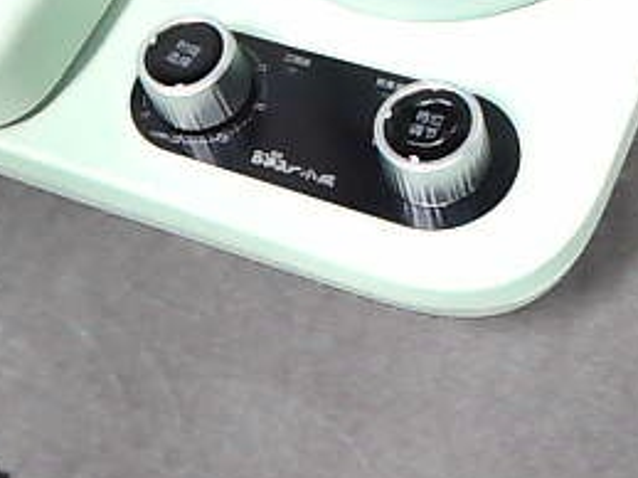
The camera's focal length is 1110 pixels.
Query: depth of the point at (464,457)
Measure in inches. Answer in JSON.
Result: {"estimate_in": 14}
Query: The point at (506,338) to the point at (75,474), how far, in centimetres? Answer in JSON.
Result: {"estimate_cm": 15}
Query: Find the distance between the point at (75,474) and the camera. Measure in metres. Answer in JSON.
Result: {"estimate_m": 0.38}
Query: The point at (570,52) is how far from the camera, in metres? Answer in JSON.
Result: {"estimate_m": 0.35}
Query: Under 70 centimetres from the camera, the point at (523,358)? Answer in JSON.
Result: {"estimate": true}
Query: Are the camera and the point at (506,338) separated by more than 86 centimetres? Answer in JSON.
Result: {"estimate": false}
